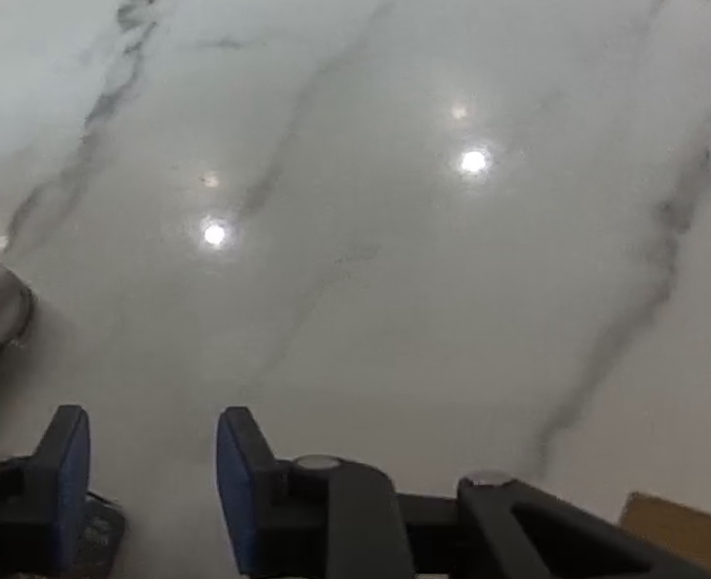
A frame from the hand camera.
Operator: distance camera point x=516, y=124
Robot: 20.7 cm
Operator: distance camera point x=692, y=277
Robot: 17.3 cm
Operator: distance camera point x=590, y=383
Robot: 16.8 cm
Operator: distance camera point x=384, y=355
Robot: 18.4 cm
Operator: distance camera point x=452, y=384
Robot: 17.6 cm
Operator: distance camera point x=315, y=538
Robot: 9.6 cm
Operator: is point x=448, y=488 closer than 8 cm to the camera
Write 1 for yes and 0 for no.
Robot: 0
